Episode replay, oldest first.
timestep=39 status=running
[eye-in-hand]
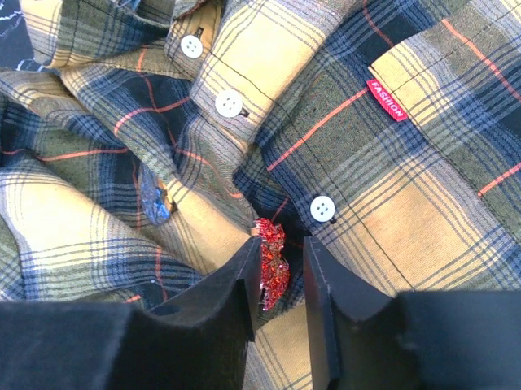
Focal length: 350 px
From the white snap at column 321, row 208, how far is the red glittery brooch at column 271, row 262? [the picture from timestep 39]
approx 3.8 centimetres
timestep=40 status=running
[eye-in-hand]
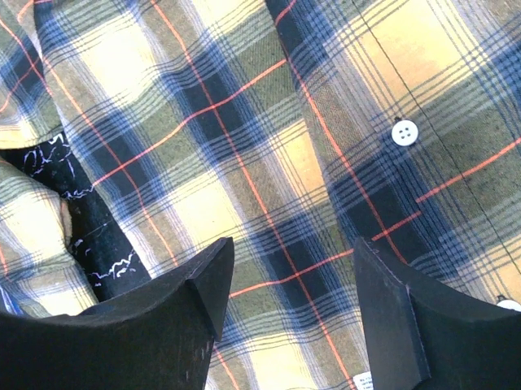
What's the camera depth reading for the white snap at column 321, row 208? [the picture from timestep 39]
Its depth is about 16.7 centimetres.
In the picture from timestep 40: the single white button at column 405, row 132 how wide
It's about 1.3 centimetres across.
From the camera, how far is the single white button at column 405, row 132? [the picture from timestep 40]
Roughly 17.3 centimetres from the viewpoint.
